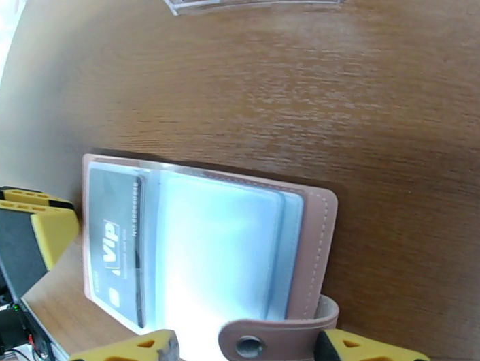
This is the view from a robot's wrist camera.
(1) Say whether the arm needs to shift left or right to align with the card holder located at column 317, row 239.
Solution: For the card holder, it's right.
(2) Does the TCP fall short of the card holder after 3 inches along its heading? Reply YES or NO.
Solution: NO
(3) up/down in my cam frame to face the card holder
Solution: Go up.
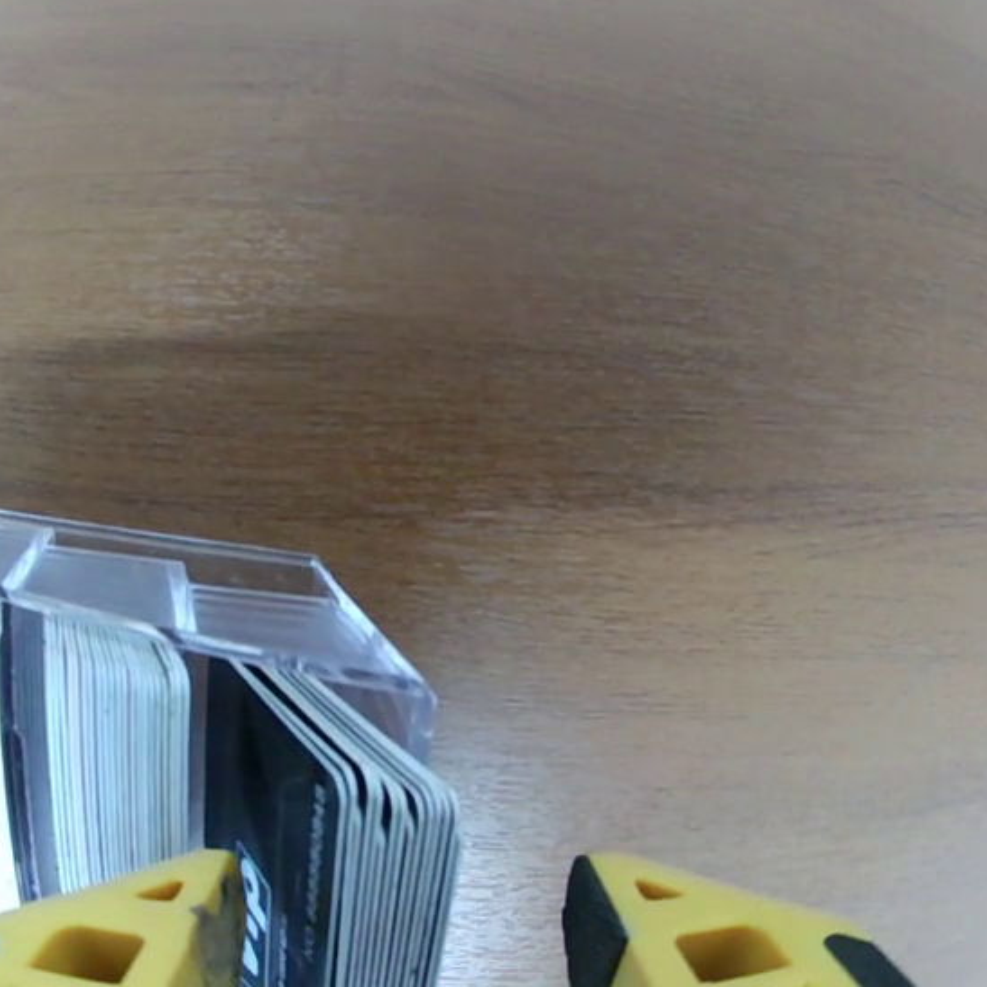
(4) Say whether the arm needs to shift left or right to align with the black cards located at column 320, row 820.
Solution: For the black cards located at column 320, row 820, it's left.
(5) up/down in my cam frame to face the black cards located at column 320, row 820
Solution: Go up.
